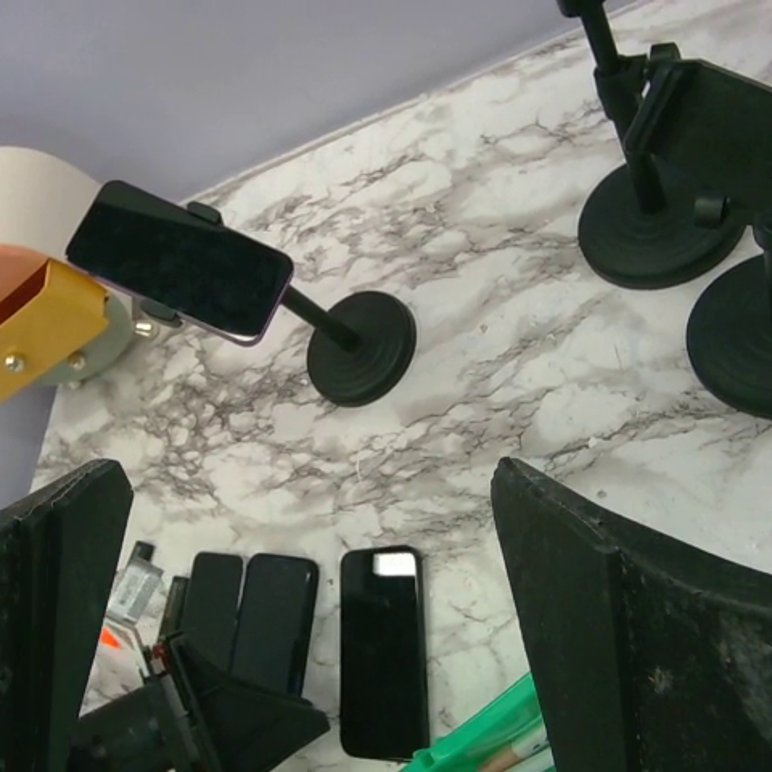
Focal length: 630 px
The stand near <642, 242> sideways from the fingers: how far?
a) 9.1 in to the right
b) 9.1 in to the left
a)
Compute the distance along the gripper's forward axis from the finger tips to the phone near <385, 719>.
a) 1.8 in
b) 1.1 in
b)
Along the approach axis only, how far from the fingertips to the stand near <642, 242>?
a) 3.5 in
b) 6.3 in
c) 20.5 in
d) 11.3 in
d)
Work out how far left or right the phone near <385, 719> is from the claw.
a) 1.7 in to the right
b) 1.7 in to the left
a)
